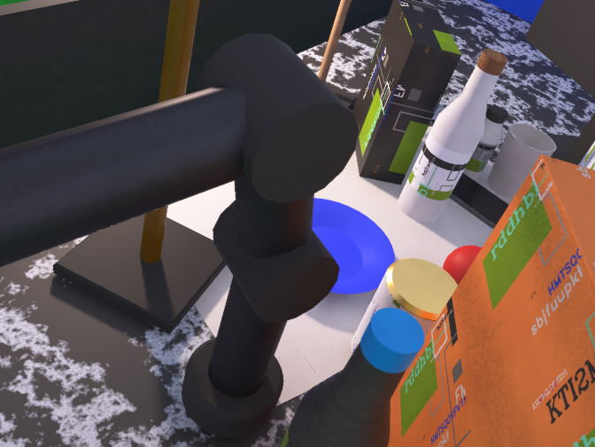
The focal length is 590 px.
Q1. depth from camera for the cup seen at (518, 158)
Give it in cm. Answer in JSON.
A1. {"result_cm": 83.4}

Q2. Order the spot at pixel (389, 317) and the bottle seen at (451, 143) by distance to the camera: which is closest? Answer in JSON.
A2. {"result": "spot at pixel (389, 317)"}

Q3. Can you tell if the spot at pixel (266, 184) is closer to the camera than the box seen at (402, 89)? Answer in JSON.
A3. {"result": true}

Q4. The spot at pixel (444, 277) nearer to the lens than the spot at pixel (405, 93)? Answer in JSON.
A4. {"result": true}

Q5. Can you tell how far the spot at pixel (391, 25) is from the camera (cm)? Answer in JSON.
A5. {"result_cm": 79.8}

